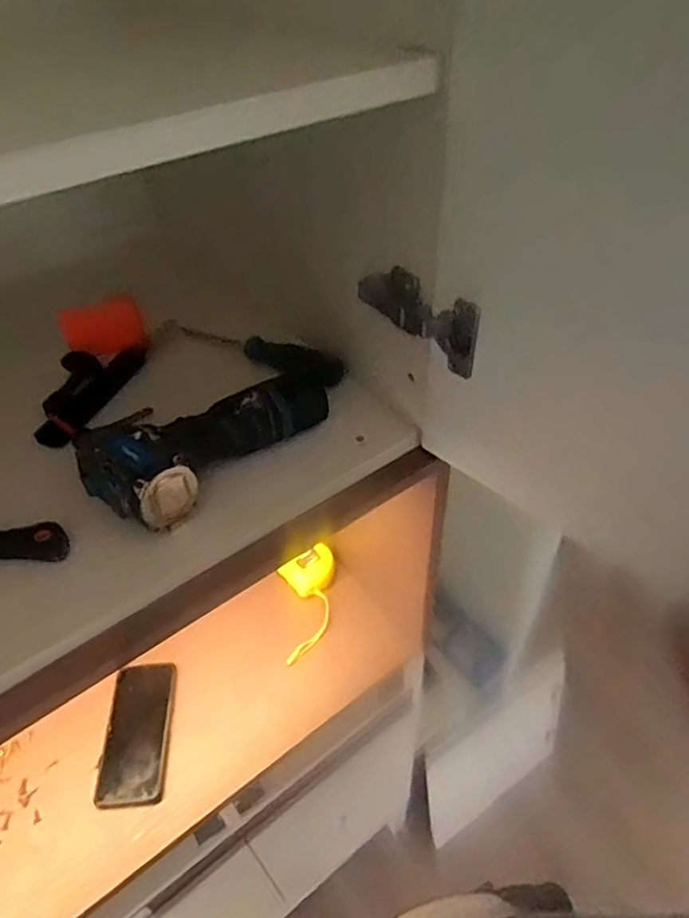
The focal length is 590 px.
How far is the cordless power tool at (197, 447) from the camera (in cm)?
50.0
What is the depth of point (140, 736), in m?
0.729
